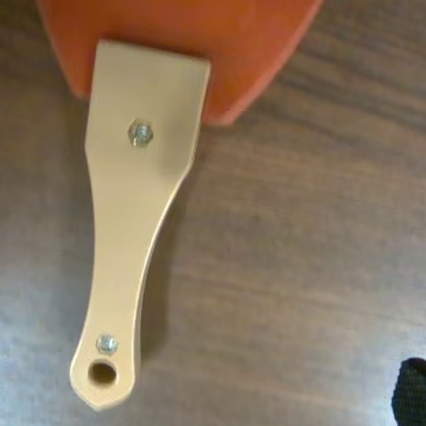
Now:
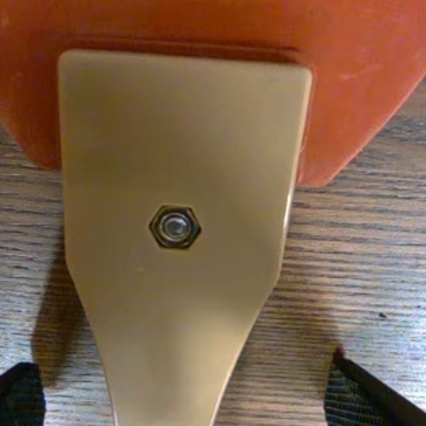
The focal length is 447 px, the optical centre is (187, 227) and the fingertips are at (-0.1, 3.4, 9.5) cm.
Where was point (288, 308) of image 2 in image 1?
[204, 204]
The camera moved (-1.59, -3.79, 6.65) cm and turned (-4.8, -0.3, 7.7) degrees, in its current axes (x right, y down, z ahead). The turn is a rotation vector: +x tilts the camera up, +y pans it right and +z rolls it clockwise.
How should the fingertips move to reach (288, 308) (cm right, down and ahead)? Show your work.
Same point in image 1: (204, 204)
Lens distortion: small
Corrected for the turn = (204, 204) rotated by (4.8, 0.3, -7.7) degrees = (201, 164)
Parallax in y = 164 - 308 = -144 px
Pixels from centre = 164 - 227 = -63 px
Depth = (focal length · move down - pixels from centre · move ahead) / parallax = (447 · (-3.79) - (-63) · 6.65) / (-144) = (-1694.13 - (-418.95)) / (-144) = -1275.18 / (-144) = 8.9 cm
Right of the camera = (x - centre x) · depth / focal length = (288 - 187) · 8.9 / 447 = 2.0 cm
Down from the camera = (y - centre y) · depth / focal length = (308 - 227) · 8.9 / 447 = 1.6 cm
From the fingertips = (right, down, depth) - fingertips = (2.0, 1.6, 8.9) - (-0.1, 3.4, 9.5) = (2.1, -1.8, -0.6) cm
Between the fingers? no
